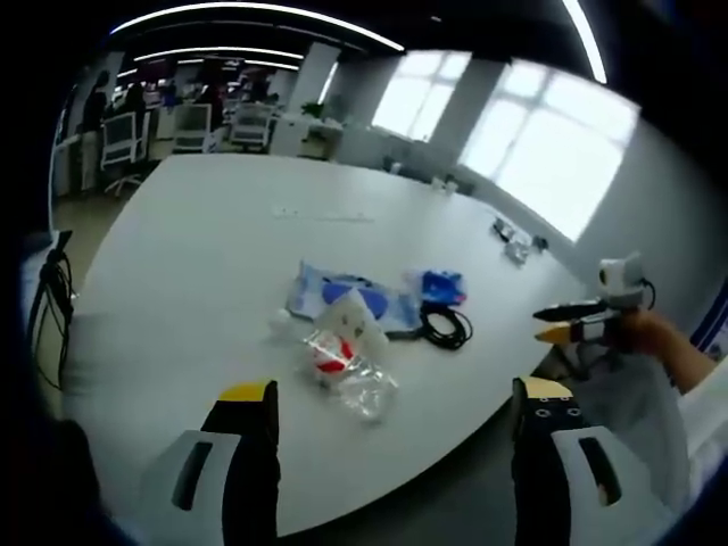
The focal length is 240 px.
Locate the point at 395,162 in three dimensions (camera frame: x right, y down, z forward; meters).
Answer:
(0.075, -1.195, 2.236)

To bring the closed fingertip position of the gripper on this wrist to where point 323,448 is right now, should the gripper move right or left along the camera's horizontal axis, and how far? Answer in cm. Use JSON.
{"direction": "left", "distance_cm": 6.7}

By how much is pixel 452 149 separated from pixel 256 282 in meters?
3.12

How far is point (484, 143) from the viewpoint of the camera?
239.8 centimetres

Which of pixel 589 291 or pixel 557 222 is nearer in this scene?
pixel 589 291

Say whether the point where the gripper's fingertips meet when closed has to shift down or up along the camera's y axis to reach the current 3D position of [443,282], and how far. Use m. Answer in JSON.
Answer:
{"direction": "up", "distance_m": 0.046}

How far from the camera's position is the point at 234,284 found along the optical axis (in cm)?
32.7

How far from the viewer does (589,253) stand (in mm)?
1722

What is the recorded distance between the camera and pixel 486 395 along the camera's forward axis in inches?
13.68

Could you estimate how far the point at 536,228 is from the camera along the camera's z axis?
2.12 metres

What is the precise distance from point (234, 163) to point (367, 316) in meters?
0.85

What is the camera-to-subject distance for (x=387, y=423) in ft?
0.85

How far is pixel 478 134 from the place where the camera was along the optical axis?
7.942ft

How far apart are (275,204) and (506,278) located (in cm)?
75.5

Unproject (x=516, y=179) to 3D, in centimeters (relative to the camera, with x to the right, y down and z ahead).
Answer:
(140.3, -110.3, 219.5)

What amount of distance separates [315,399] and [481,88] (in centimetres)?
350.9

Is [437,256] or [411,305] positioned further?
[437,256]

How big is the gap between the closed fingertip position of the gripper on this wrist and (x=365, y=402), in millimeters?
156

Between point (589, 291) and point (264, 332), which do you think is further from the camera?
point (589, 291)

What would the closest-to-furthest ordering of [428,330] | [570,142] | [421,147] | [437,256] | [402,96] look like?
1. [428,330]
2. [437,256]
3. [570,142]
4. [421,147]
5. [402,96]

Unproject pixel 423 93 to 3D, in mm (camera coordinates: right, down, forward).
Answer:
(555, -2897, 2900)

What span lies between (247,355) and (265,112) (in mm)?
3081

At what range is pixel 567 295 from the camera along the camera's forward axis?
38.47 inches

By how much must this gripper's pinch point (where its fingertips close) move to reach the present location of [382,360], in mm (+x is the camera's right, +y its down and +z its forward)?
(-5, 64, 212)

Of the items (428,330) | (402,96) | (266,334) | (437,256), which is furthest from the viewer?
(402,96)

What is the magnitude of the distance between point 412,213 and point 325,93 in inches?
208.65

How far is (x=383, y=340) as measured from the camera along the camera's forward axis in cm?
29.9
